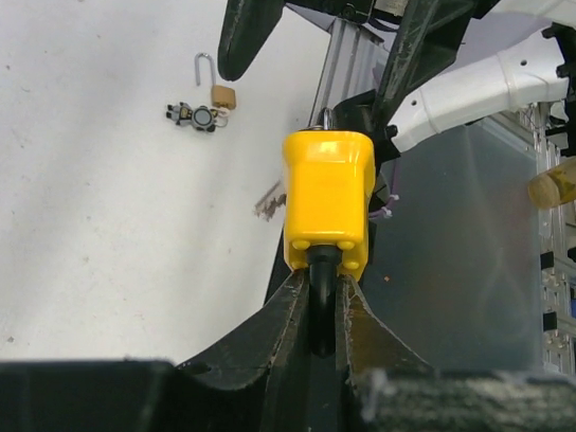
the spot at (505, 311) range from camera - 28.6 inches
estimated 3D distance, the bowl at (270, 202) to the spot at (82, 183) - no bowl visible
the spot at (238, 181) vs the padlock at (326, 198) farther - the spot at (238, 181)
